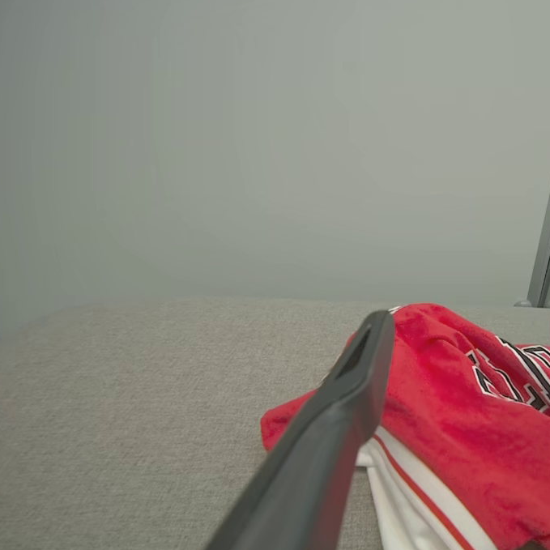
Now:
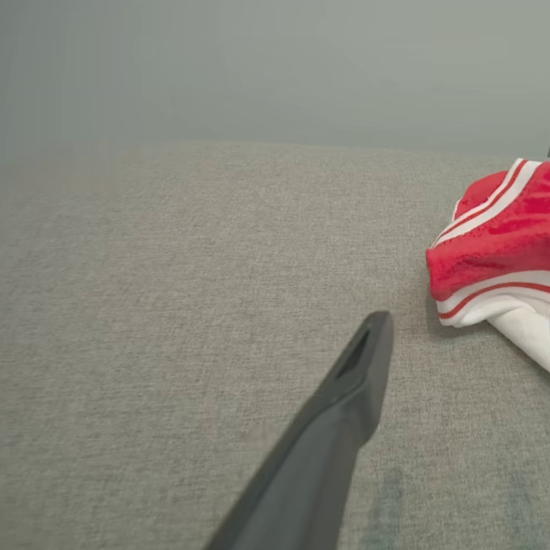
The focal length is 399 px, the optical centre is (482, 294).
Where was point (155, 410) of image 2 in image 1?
out of view
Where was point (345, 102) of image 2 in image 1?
[346, 255]
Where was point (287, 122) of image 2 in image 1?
[294, 271]
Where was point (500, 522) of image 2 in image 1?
out of view
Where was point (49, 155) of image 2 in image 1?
[77, 313]
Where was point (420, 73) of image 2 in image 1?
[413, 232]
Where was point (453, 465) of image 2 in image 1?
out of view
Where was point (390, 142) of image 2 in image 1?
[384, 287]
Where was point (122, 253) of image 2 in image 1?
[127, 416]
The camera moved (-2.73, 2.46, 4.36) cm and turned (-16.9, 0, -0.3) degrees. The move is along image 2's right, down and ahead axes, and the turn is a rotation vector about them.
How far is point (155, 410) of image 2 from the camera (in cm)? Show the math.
Match in image 1: out of view, so can't triangulate
Depth ≈ 15.2 cm
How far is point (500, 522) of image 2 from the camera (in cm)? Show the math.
Match in image 1: out of view, so can't triangulate
Depth ≈ 14.5 cm
